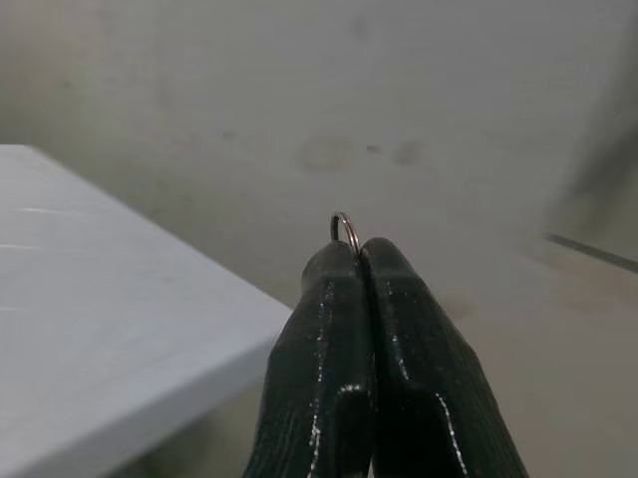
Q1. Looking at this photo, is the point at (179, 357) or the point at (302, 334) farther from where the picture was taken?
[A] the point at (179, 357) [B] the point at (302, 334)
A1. A

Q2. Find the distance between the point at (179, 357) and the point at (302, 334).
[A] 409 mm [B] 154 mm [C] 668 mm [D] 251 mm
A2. D

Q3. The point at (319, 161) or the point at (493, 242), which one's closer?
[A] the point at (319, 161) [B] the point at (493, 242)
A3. B

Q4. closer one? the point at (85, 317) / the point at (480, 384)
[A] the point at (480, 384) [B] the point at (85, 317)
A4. A

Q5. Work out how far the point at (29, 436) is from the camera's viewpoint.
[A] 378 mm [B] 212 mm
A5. B

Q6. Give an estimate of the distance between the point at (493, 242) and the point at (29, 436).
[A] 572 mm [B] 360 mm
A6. B

